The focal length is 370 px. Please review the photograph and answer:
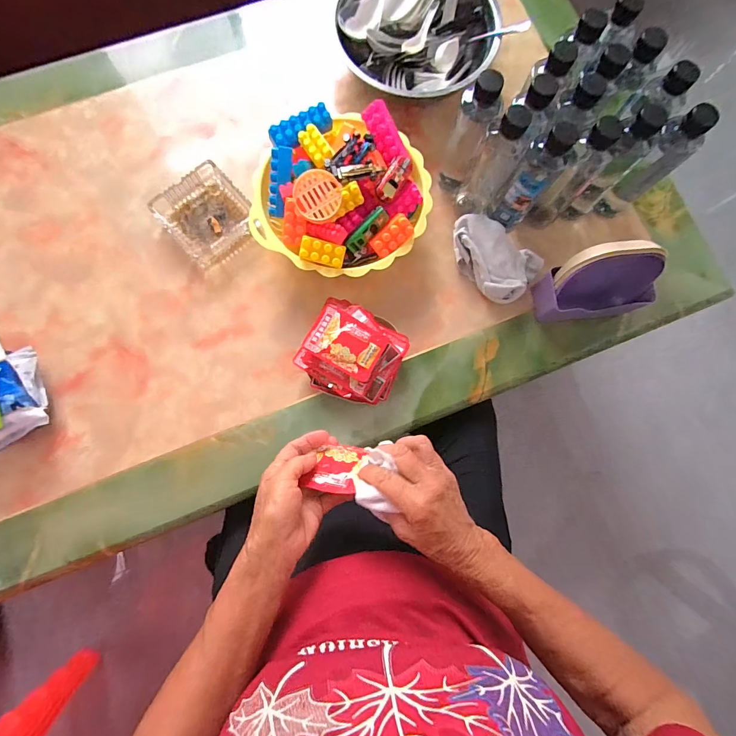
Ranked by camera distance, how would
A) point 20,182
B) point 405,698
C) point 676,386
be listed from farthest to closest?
point 676,386 > point 20,182 > point 405,698

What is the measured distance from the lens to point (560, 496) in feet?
3.297

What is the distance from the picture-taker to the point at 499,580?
319mm

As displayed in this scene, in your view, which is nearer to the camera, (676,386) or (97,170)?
(97,170)

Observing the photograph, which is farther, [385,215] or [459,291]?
[459,291]

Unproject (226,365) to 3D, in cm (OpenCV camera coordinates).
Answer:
(-21.1, -0.4, 54.7)

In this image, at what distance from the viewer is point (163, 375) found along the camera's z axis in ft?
1.779

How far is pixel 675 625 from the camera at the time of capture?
115.4 cm

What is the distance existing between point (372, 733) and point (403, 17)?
2.841 ft

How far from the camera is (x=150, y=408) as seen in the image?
0.533 m

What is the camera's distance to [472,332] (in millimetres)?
568

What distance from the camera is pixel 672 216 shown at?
61.3cm

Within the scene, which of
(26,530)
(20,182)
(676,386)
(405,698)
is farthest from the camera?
(676,386)

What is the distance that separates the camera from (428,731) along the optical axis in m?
0.209

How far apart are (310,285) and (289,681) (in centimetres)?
46.8

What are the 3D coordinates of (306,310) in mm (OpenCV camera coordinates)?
(-95, -88, 565)

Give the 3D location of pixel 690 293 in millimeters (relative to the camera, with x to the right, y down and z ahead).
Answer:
(508, -117, 593)

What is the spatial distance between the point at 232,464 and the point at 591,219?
0.686 meters

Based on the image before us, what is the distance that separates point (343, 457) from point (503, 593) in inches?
7.61

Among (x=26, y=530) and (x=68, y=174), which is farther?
(x=68, y=174)

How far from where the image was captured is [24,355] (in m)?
0.505

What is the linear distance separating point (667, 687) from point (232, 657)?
13.18 inches

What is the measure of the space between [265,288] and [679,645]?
1.571 meters
